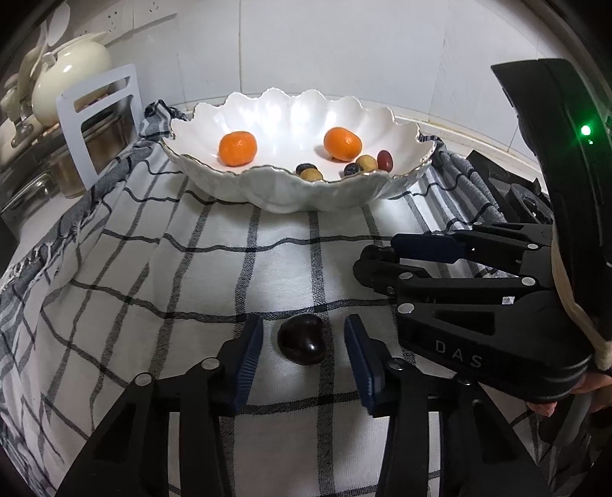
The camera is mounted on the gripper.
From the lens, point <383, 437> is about 4 inches away.
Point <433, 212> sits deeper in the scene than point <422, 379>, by 6 inches.
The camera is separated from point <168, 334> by 5 inches.
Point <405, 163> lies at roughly 9 inches from the camera.
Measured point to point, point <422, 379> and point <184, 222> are 8 inches apart.
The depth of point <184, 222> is 8 inches.
